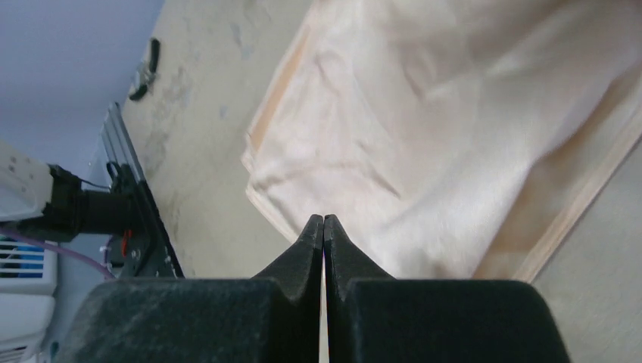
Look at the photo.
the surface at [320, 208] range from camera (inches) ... 10
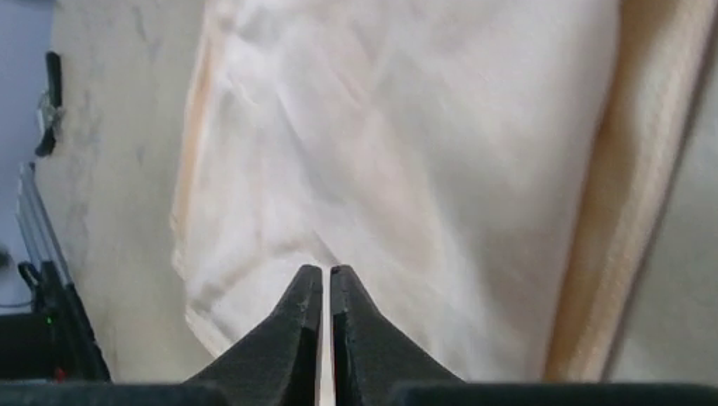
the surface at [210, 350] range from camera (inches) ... 13
